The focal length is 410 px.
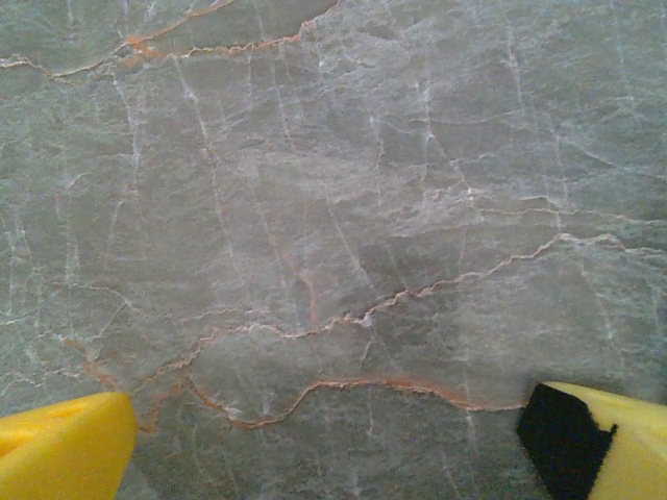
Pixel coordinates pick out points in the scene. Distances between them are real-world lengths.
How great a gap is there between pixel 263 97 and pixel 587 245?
0.285 feet

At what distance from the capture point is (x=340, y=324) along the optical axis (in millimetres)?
99

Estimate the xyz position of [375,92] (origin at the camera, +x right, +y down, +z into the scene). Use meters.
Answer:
(0.012, -0.040, 0.103)

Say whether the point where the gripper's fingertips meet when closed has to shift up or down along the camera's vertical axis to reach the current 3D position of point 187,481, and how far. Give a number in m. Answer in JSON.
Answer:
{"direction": "down", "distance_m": 0.023}

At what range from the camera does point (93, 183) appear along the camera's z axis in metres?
0.113

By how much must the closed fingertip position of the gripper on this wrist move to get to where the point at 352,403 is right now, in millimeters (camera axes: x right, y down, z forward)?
(5, 1, 3)

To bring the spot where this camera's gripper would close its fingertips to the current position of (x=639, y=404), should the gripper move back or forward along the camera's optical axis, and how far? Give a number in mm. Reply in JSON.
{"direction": "back", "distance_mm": 18}

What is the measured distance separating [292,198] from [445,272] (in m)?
0.042

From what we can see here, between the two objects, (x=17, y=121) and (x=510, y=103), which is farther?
(x=17, y=121)

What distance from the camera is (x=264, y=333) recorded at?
10.2cm

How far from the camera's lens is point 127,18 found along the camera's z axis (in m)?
0.117

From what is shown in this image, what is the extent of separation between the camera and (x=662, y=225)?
90mm

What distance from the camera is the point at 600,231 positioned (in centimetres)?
9.2

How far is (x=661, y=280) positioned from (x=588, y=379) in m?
0.027

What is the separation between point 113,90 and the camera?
11.5cm

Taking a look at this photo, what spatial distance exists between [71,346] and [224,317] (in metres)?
0.044

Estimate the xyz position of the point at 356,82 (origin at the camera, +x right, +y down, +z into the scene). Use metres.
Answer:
(0.007, -0.043, 0.104)

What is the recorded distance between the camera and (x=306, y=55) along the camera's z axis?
10.7cm

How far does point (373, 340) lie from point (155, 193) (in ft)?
0.227

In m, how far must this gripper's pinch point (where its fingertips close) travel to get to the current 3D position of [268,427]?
0.019

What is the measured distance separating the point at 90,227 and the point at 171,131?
35 mm

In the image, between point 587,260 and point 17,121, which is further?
point 17,121

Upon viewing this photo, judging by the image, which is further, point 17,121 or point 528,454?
point 17,121

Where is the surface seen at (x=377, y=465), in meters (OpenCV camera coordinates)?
(0.011, 0.050, 0.095)

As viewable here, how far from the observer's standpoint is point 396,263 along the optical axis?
3.88 inches
